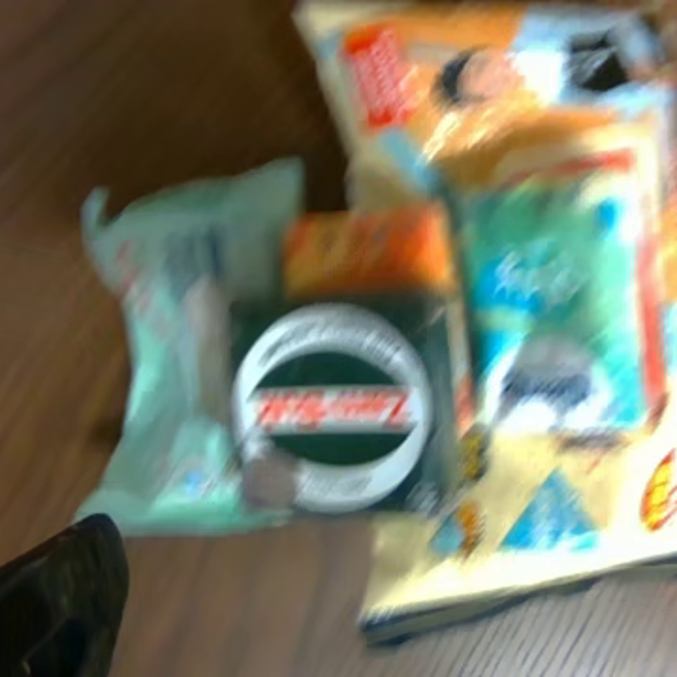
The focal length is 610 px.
Operator: Could you tell me the side and height adjustment to line the gripper up with the packet at (187, 252), in centimetres? Leave out the unit. Use signs: + is right and up.
Robot: [-7.2, 1.7]
Operator: Does the TCP fall short of the packet at (187, 252) after 30 centimeters along its heading? Return a boolean.
Robot: false
